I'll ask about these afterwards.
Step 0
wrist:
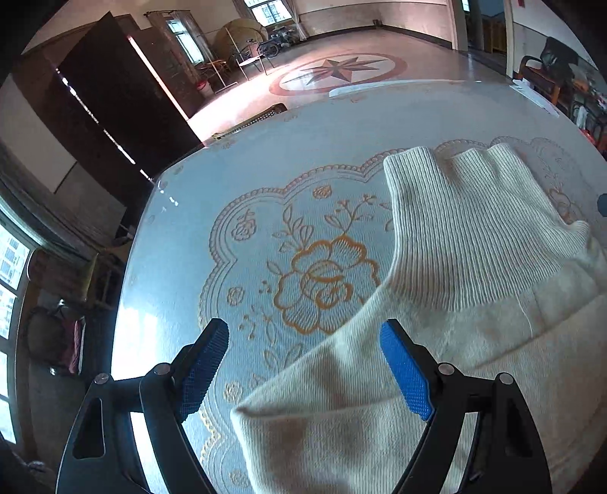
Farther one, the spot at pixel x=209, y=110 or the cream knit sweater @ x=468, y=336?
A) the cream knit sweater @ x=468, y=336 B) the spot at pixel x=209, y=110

B

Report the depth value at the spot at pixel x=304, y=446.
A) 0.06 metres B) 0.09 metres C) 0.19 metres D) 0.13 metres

D

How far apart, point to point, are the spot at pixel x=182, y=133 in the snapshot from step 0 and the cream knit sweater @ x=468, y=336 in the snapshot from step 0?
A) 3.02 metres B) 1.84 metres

A

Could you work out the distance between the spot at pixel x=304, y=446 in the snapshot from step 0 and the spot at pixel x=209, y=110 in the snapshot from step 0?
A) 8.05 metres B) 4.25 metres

B

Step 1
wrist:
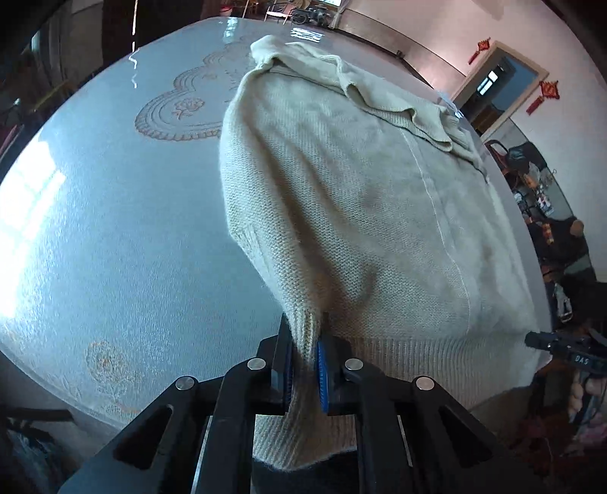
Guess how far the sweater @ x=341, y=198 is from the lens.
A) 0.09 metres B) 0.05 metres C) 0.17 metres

C

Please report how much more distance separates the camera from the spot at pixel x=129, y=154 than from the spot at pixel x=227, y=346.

0.03 metres

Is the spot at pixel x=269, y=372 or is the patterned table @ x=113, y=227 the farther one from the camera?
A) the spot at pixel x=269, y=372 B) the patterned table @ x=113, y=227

B

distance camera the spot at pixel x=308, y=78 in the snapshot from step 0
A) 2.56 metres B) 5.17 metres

A

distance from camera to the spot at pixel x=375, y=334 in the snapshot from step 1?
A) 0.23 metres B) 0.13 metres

B

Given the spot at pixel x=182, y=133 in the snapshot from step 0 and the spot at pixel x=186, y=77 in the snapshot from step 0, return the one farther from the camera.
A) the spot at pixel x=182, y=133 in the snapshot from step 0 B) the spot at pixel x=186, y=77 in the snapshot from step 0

B

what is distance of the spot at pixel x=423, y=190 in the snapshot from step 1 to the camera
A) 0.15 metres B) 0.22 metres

B

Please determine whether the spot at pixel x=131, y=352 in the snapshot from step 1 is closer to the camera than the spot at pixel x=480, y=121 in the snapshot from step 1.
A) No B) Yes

B

